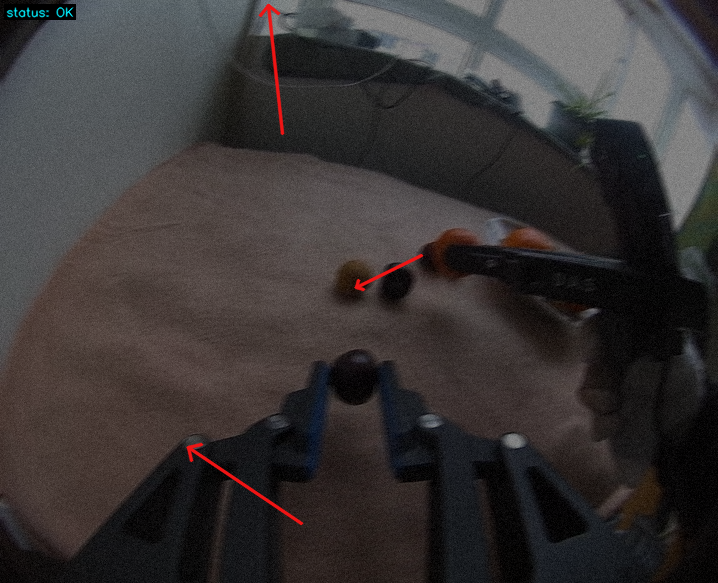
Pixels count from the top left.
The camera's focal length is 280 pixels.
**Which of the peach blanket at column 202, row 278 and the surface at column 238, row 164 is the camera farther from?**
surface at column 238, row 164

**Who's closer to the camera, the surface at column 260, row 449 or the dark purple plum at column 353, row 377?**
surface at column 260, row 449

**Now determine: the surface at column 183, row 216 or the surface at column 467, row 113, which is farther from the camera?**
surface at column 467, row 113

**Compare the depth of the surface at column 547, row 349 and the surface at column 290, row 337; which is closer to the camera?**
surface at column 290, row 337

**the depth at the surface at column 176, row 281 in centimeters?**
15.8

